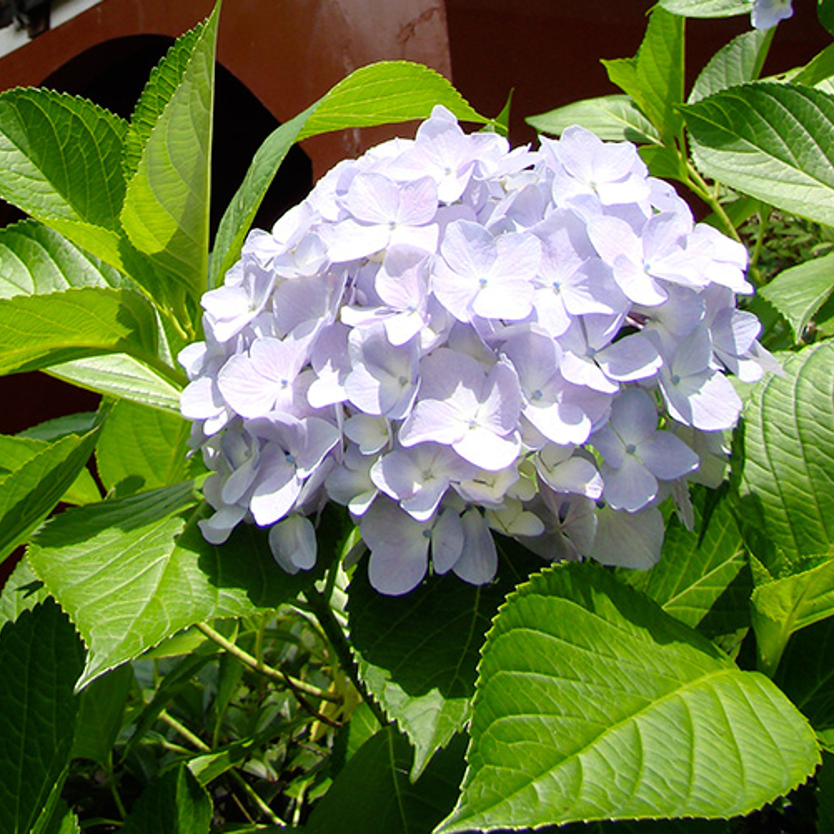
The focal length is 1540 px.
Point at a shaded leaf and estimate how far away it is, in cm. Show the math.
Position in the image: (328, 115)
Edge pixels: (208, 265), (428, 69)
Apparent size = √((428 − 208)² + (265 − 69)²) = 295 px
True size ≈ 10.0 cm
Distance from the camera = focal length × true size ÷ apparent size = 1540 × 10.0 ÷ 295 = 52.2 cm
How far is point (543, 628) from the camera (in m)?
0.401
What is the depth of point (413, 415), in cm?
42.3
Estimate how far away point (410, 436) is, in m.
0.420
